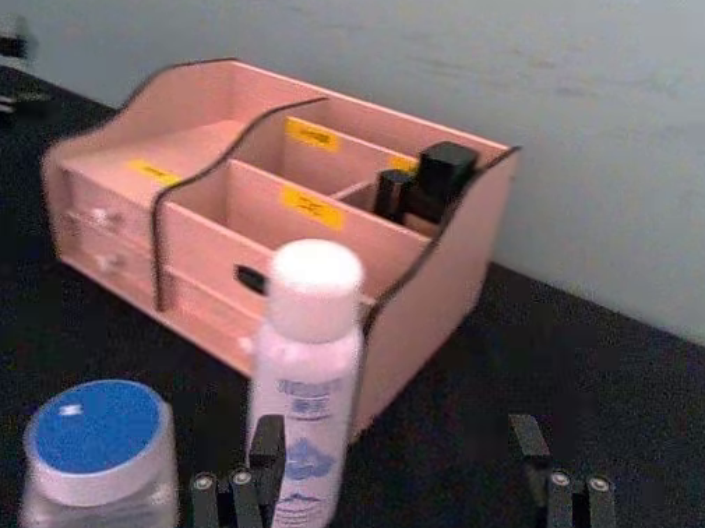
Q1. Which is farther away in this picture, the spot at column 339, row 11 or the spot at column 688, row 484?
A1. the spot at column 339, row 11

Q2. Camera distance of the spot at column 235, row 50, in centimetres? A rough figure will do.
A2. ~61 centimeters

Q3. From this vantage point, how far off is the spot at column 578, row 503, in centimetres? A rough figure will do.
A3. ~13 centimeters

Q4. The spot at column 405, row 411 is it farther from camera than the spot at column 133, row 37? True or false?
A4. false

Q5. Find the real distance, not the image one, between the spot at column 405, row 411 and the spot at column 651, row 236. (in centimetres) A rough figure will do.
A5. ~27 centimeters

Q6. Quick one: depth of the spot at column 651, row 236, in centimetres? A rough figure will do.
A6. ~45 centimeters

